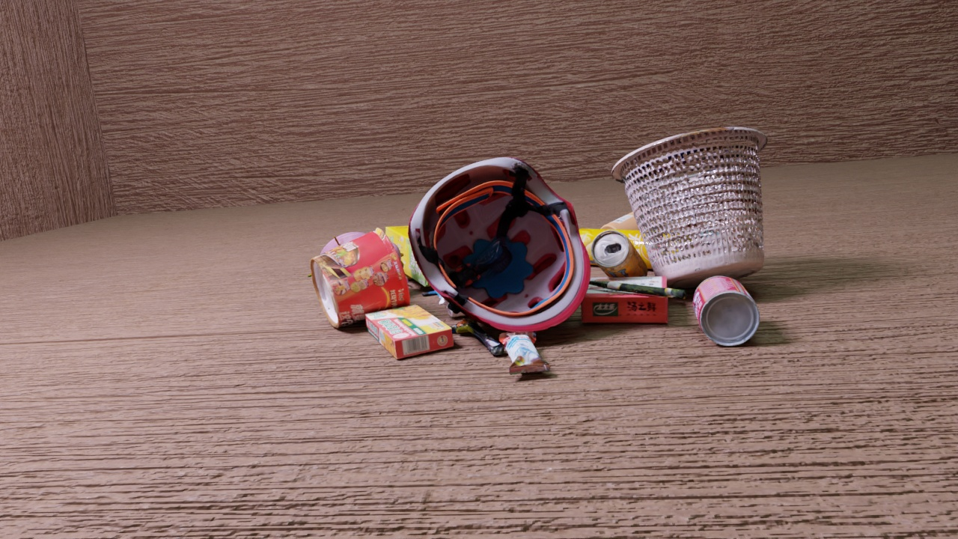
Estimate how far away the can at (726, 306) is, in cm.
82.2
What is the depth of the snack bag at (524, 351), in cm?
78.5
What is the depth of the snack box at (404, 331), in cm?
91.7
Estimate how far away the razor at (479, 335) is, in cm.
88.0
